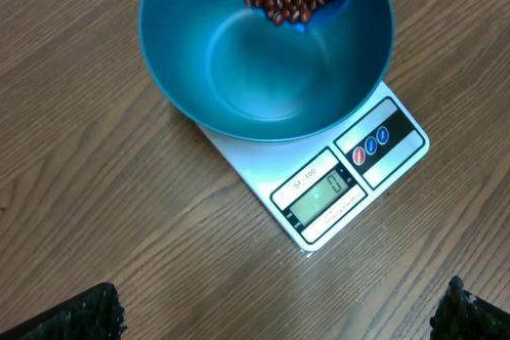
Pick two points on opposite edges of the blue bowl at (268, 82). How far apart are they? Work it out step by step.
Real size ~ 15.0 cm
Opposite edges: (150, 70), (386, 70)
Size in pixels = 386 - 150 = 236 px
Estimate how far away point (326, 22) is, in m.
0.276
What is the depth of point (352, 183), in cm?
28.8
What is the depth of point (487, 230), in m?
0.305
